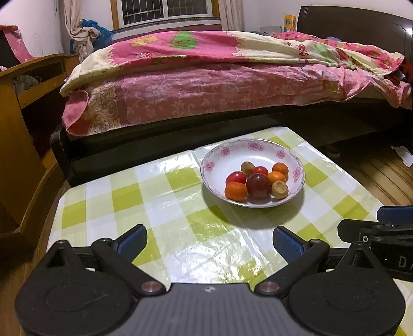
1. What's the distance to the large dark red plum-like fruit @ column 258, row 185 from the camera position?
29.7 centimetres
2. If I'm looking through this camera, how far away is the white floral-rimmed bowl @ column 280, row 153?
37.8 centimetres
3. How far is the pink floral quilt @ column 208, row 74 from me, looking through this camera?
40.8 centimetres
4. does point column 149, row 25 sit closer to the lens than the green-and-white checked plastic cloth @ column 165, row 193 does
no
5. camera to point column 322, row 88 distance pls
48.8 centimetres
6. Estimate the distance between the camera and point column 187, row 217.
30.3 centimetres
